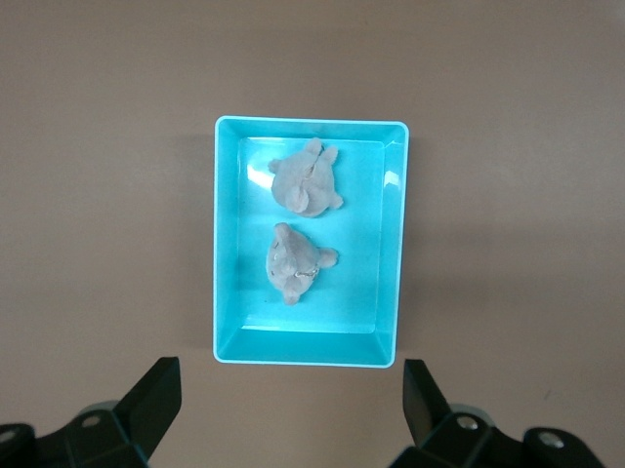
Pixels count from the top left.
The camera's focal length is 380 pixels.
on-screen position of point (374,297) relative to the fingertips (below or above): above
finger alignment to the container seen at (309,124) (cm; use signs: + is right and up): [0.2, 17.8]
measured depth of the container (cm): 47.9
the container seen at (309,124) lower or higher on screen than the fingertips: higher
